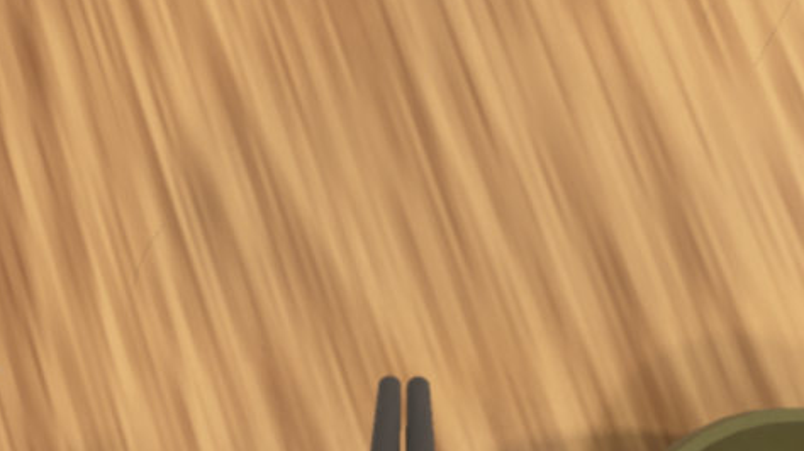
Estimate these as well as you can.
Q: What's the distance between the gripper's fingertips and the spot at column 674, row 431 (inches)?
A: 3.8 in.
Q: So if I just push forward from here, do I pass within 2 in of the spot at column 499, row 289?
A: Yes.
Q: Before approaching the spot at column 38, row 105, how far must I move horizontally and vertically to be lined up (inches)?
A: 4.8 in to the left, 2.5 in up.
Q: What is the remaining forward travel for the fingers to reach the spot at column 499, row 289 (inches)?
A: 2.5 in.
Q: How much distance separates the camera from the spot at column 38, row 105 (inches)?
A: 7.7 in.
